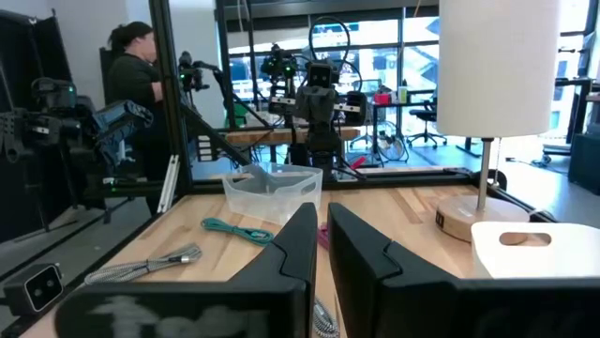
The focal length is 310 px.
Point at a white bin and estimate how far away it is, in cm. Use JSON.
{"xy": [269, 179], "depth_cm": 72.6}
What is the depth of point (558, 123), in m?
3.641
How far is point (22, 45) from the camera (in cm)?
220.0
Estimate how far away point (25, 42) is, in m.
2.219
